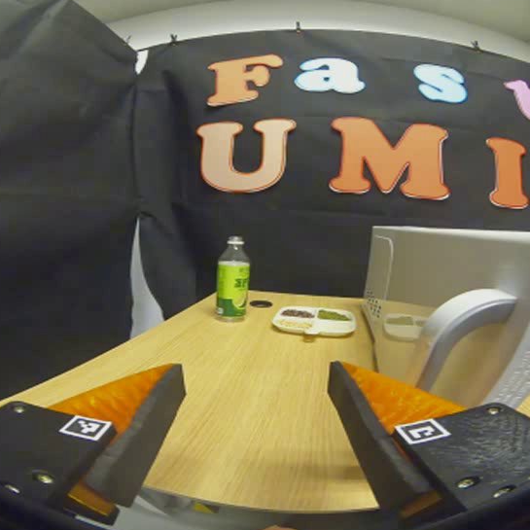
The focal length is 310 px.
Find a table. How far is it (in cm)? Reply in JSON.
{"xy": [250, 436], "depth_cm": 24.3}
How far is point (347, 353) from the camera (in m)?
0.455
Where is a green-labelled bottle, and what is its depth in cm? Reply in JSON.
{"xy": [232, 278], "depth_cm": 57.7}
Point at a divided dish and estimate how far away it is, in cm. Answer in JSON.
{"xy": [314, 321], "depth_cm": 59.0}
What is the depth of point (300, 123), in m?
0.954
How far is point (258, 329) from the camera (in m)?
0.569
